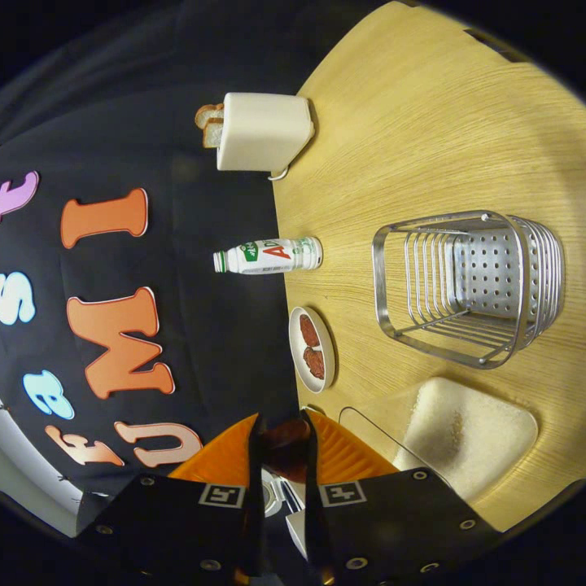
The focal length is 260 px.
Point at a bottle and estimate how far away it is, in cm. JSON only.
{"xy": [278, 255], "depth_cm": 39.6}
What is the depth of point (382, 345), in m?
0.317
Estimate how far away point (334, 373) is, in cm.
45.6
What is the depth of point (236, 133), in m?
0.307
